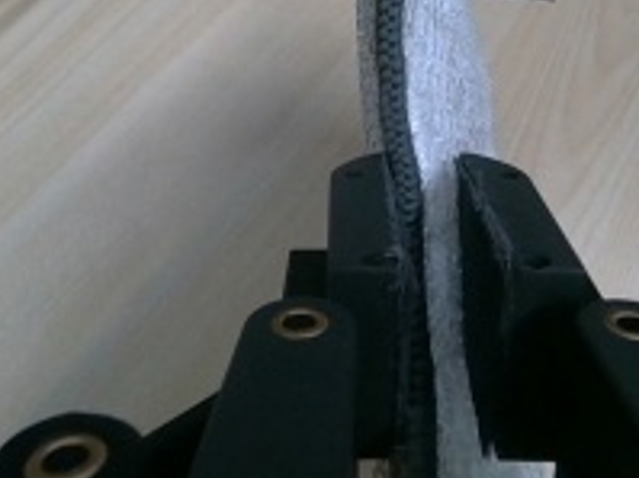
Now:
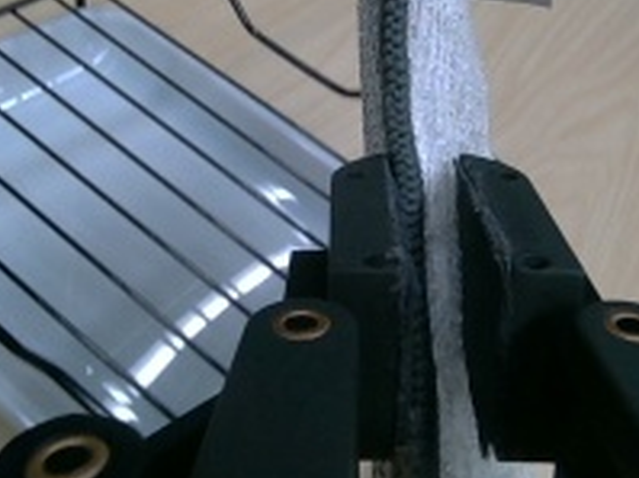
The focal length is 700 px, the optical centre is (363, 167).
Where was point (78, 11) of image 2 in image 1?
out of view
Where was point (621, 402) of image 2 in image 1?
on the gripper
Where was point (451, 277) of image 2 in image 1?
on the gripper
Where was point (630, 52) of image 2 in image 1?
out of view
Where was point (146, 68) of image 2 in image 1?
out of view
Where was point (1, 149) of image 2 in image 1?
out of view
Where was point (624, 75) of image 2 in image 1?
out of view
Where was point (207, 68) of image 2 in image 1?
out of view
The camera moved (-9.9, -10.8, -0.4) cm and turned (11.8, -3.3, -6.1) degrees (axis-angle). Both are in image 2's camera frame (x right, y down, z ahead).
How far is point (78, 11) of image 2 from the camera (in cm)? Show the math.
Same point in image 1: out of view, so can't triangulate
Estimated depth ≈ 28.9 cm
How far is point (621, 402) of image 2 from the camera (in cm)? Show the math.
Same point in image 1: it moves with the camera, so can't triangulate
Estimated depth ≈ 6.0 cm
